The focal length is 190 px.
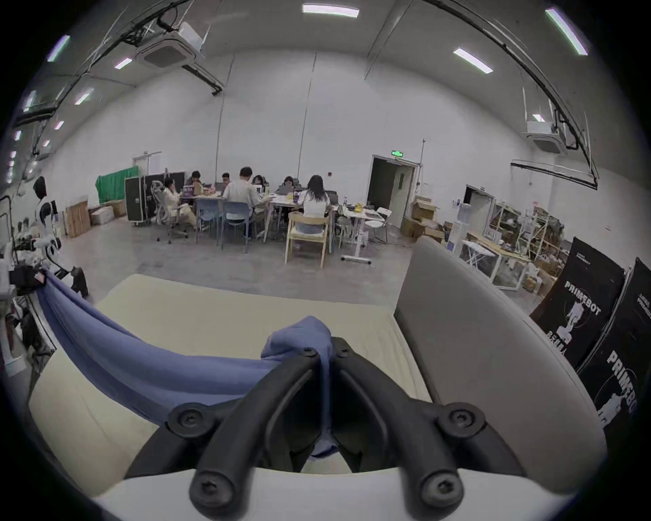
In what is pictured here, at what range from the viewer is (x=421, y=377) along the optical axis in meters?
0.701

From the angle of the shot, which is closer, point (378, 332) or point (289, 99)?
point (378, 332)

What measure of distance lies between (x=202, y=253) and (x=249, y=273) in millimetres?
1015

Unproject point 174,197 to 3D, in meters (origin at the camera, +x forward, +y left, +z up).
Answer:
(2.689, 2.746, 1.146)

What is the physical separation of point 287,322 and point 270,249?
2328 millimetres

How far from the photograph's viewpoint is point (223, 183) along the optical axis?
149.49 inches

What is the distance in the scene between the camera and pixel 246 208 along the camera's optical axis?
2.596m

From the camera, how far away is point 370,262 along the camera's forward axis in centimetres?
308.9

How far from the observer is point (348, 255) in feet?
10.151

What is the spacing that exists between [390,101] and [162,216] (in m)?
6.516

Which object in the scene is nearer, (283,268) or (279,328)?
(279,328)

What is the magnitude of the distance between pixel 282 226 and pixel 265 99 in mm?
3917

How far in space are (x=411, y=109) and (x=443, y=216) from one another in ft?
12.392

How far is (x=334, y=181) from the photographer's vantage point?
527.1 cm

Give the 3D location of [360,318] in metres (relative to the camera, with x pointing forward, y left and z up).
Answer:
(1.067, -0.204, -0.332)

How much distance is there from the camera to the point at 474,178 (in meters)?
5.304

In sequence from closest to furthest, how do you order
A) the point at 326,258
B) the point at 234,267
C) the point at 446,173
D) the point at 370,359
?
the point at 370,359
the point at 234,267
the point at 326,258
the point at 446,173

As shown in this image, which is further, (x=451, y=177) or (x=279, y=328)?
(x=451, y=177)

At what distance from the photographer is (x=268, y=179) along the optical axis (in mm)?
5121

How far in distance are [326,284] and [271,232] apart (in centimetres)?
211.3

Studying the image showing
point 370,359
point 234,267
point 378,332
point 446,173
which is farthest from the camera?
point 446,173

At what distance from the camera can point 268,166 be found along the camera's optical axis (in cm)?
495.8

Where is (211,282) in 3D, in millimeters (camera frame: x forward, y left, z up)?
(1978, 1319, -248)
